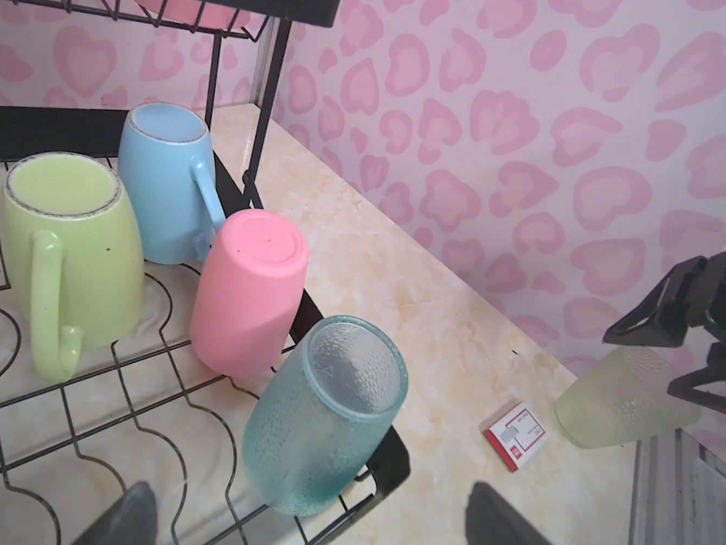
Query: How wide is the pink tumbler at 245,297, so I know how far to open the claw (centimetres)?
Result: 6.9 cm
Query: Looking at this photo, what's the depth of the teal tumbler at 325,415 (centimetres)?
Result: 17.4 cm
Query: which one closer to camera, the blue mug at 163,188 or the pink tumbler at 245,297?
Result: the pink tumbler
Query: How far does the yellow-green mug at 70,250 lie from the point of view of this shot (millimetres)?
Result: 203 mm
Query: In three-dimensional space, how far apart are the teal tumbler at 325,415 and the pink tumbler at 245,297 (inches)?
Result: 3.6 in
